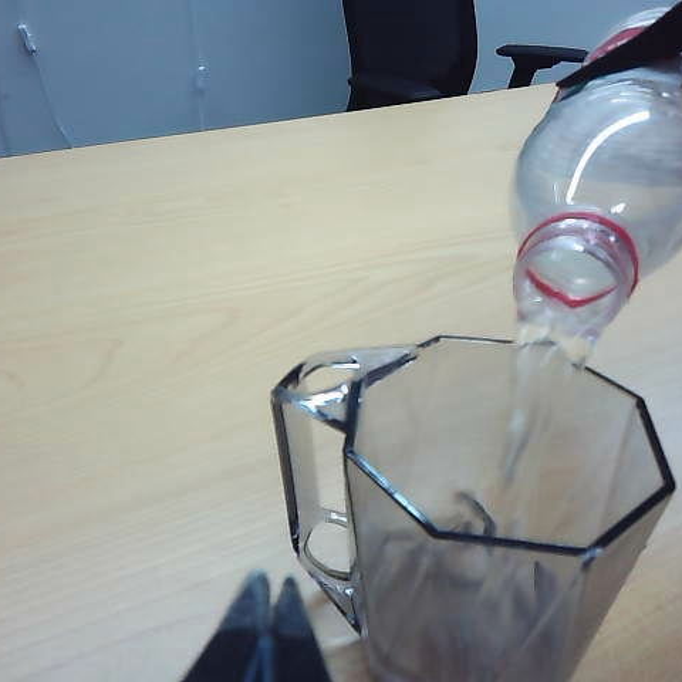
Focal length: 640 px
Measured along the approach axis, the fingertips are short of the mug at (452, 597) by 4.1 cm.
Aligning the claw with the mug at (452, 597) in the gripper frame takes 3.6 cm right and 4.8 cm down.
